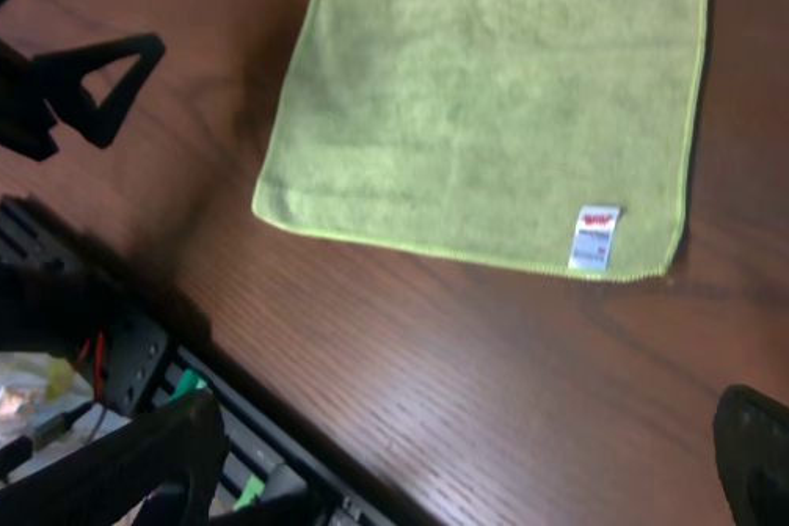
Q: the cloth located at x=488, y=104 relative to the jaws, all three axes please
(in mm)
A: 16 millimetres right, 12 millimetres up, 278 millimetres forward
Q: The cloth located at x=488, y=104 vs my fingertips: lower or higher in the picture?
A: higher
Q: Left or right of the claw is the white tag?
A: right
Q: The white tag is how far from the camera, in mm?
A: about 297 millimetres
